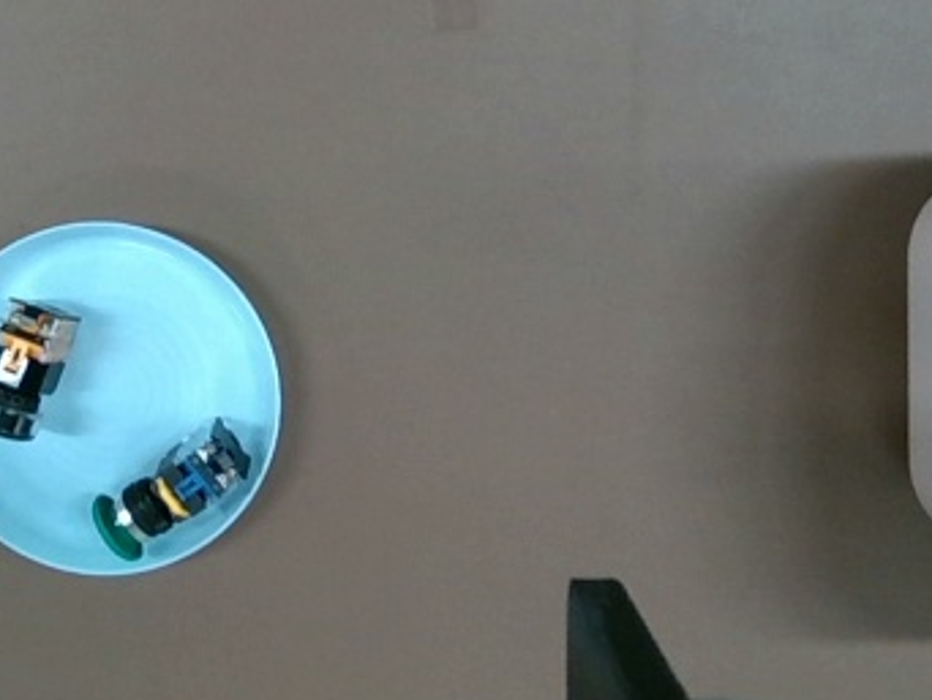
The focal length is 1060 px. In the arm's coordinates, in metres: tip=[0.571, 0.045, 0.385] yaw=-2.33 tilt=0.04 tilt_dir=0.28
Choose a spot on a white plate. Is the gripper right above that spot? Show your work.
White plate: pixel (173, 352)
Where the gripper would land: (337, 276)
Error right in the picture: about -0.087 m
Error up in the picture: about -0.039 m
Picture right, in the arm's axes = (cos(yaw), sin(yaw)) = (cos(-2.33), sin(-2.33)) = (-0.688, -0.725)
Picture up, in the arm's axes = (-sin(yaw), cos(yaw)) = (0.725, -0.688)
Move = error right * picture right + error up * picture up = -0.087 * (-0.688, -0.725) + (-0.039) * (0.725, -0.688) = (0.032, 0.090) m
Goal = tip + move = (0.571, 0.045) + (0.032, 0.090) = (0.603, 0.135) m
Distance to move = sqrt(0.032^2 + 0.090^2) = 0.096 m
Lined up (within 0.02 m)? 0.096 >= 0.02, so no
